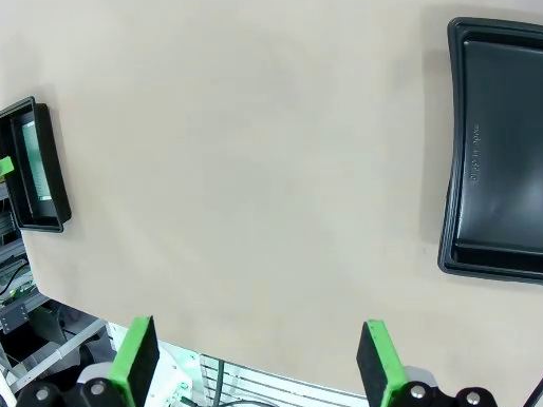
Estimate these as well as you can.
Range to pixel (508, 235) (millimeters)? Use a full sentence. From the lens, pixel (508, 235) is about 269mm away.
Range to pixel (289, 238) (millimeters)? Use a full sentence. From the lens, pixel (289, 238) is about 354mm away.
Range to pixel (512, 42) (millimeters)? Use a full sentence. From the lens, pixel (512, 42) is about 220mm away.
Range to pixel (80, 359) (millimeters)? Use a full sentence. From the lens, pixel (80, 359) is about 2247mm away.
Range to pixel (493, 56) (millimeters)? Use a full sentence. From the lens, pixel (493, 56) is about 235mm away.
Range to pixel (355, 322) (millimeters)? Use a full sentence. From the lens, pixel (355, 322) is about 351mm away.
